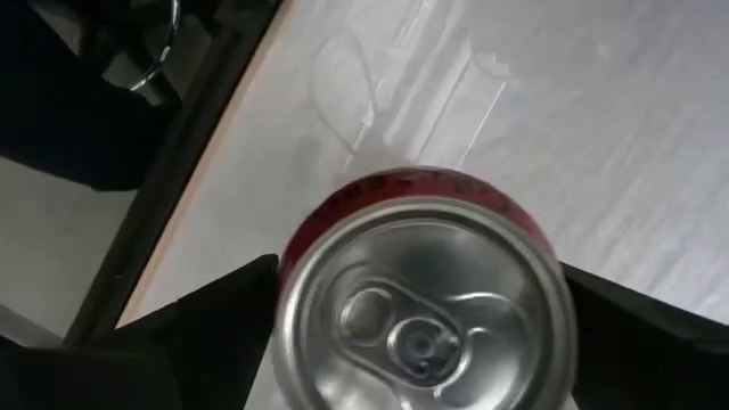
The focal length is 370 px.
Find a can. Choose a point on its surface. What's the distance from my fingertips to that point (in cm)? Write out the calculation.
Where the fingertips would meet: at (404, 270), depth ~ 10.9 cm
Can: at (426, 313), depth ~ 7.8 cm
Ahead = object depth - fingertip depth = 7.8 - 10.9 = -3.1 cm
Right of the fingertips ~ 0.2 cm
Down from the fingertips ~ 0.4 cm
Straight-line distance = sqrt(ahead**2 + right**2 + down**2) = sqrt((-3.1)**2 + 0.2**2 + 0.4**2) = 3.1 cm
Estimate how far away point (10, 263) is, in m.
1.05
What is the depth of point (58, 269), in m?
1.05
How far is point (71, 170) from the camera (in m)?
0.45
